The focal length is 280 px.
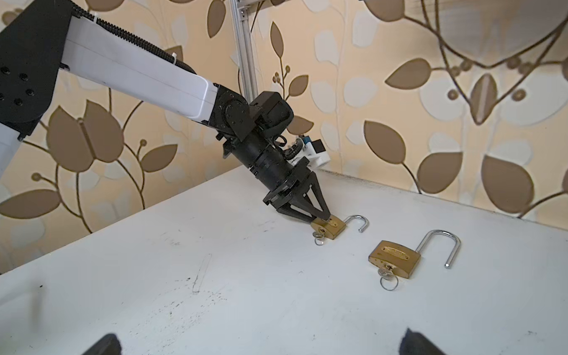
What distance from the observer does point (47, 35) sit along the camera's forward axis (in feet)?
0.844

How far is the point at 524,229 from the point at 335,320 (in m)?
0.340

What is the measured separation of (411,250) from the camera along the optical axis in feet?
1.368

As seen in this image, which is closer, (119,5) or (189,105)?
(189,105)

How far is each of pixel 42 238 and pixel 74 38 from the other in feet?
1.702

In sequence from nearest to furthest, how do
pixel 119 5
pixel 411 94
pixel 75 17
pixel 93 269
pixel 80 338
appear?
pixel 75 17 → pixel 80 338 → pixel 93 269 → pixel 411 94 → pixel 119 5

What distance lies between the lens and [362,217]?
1.747 ft

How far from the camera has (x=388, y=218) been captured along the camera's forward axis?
523 mm

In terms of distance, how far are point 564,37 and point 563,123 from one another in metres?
0.111

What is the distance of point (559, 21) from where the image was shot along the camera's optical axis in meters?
0.415

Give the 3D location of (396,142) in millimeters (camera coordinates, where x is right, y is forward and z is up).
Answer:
(237, 629, 67)

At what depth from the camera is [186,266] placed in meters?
0.459

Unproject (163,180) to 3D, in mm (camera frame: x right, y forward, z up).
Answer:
(-338, 763, -8)

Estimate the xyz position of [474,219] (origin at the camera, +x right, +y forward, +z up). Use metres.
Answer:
(0.317, 0.498, -0.068)

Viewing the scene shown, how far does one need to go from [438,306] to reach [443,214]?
0.213m

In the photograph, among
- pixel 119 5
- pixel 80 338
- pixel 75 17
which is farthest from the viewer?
pixel 119 5

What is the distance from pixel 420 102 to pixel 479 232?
241mm

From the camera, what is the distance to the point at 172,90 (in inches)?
14.12

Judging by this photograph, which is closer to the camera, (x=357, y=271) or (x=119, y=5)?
(x=357, y=271)

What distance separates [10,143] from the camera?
26.0 cm

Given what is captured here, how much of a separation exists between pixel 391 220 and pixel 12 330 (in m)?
0.618

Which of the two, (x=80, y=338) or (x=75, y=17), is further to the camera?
(x=80, y=338)

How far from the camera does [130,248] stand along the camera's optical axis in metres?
0.523
